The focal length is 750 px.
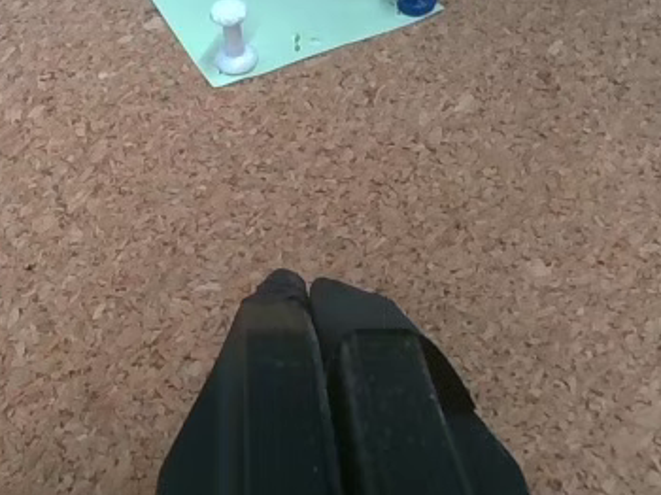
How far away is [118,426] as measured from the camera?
9.4 cm

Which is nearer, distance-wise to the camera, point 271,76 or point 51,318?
point 51,318

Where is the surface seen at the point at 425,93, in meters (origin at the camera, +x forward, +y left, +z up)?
(0.136, -0.017, 0.028)

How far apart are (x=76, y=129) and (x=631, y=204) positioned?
9.3 centimetres

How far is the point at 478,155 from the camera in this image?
0.128 m

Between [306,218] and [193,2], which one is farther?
[193,2]

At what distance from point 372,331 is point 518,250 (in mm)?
43

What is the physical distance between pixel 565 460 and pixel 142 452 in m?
0.054

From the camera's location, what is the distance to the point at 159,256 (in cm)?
11.0

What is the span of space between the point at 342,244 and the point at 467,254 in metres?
0.019

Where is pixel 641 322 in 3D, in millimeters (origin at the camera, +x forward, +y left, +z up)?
(111, -44, -11)

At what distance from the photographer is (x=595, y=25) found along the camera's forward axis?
0.151m

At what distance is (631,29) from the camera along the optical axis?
0.497ft

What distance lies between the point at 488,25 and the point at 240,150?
59mm

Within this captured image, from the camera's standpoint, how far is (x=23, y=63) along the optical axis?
0.133 meters

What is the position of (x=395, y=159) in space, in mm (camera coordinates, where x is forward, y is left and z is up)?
(126, -10, 15)

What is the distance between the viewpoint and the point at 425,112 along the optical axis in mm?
133

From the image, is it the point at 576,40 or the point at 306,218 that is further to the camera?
the point at 576,40

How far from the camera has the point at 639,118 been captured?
0.447 feet

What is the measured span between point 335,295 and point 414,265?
0.073 ft

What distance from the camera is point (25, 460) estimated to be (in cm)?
9.0
